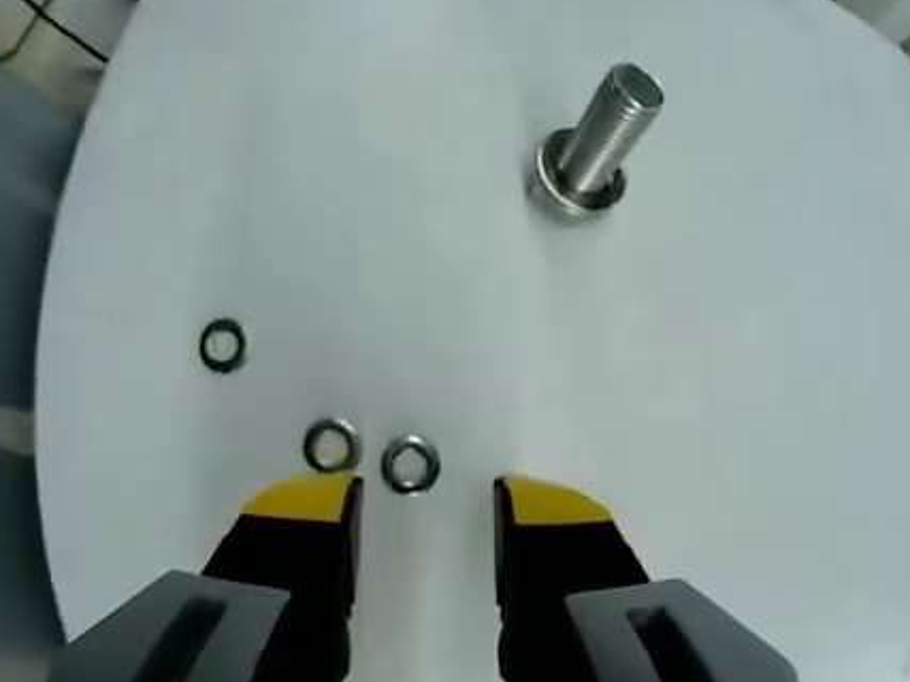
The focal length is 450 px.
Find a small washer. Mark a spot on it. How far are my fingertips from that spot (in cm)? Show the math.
Where the fingertips would meet: at (420, 491), depth ≈ 12.5 cm
Small washer: at (408, 486), depth ≈ 13.8 cm
Ahead = object depth − fingertip depth = 13.8 − 12.5 = 1.3 cm
Right of the fingertips ≈ -0.4 cm
Down from the fingertips ≈ 0.4 cm
Total distance = √(ahead² + right² + down²) = √(1.3² + (-0.4)² + 0.4²) = 1.4 cm
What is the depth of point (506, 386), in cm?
14.8
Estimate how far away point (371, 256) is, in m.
0.161
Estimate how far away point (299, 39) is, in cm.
19.5
